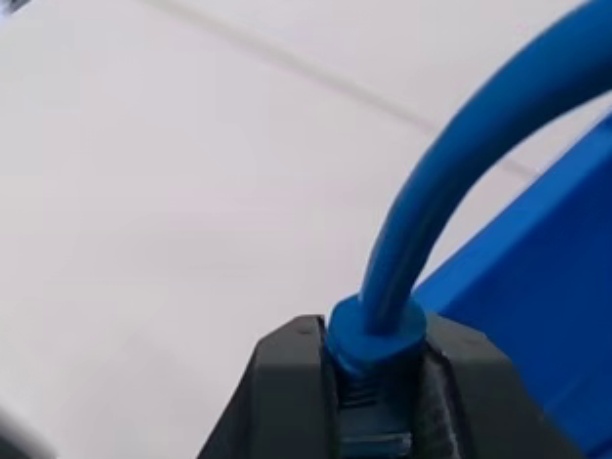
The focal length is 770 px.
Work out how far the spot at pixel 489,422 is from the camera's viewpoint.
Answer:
71 mm
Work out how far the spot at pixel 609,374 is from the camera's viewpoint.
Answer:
233 mm
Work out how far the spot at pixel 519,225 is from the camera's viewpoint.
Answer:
198 mm
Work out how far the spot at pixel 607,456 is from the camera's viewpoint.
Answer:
220 mm
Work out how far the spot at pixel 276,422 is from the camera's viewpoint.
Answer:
70 mm
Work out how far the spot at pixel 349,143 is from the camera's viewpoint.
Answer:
374 mm
